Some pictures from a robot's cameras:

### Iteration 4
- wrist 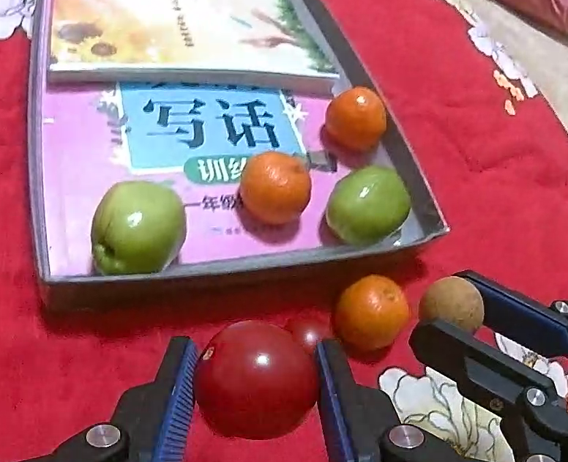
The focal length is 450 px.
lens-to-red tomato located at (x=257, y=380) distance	10.2 cm

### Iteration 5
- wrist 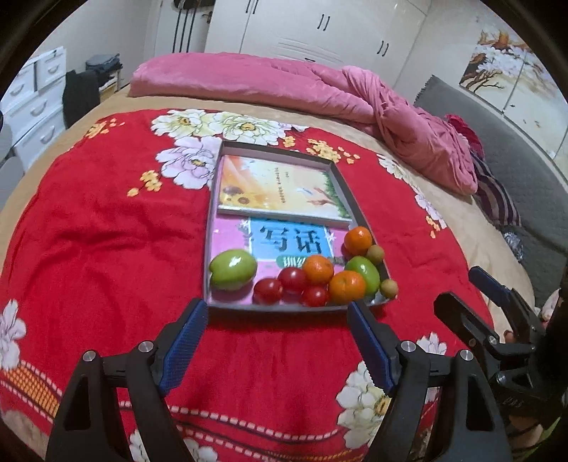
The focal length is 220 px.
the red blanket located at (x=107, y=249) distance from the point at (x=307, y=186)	32.4 cm
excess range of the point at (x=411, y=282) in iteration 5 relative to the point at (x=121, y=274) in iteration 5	11.3 cm
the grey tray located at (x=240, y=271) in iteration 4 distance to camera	19.7 cm
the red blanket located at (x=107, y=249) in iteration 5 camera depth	21.2 cm
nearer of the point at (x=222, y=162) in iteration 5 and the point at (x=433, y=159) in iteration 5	The point at (x=222, y=162) in iteration 5
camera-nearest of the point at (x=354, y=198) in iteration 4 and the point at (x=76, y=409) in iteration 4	The point at (x=76, y=409) in iteration 4
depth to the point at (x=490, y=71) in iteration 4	45.3 cm
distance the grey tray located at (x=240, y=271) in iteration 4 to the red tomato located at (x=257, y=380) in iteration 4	9.7 cm
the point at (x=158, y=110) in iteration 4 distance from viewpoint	25.8 cm
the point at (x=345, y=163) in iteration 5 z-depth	46.4 cm
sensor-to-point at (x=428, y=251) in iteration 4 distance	29.2 cm
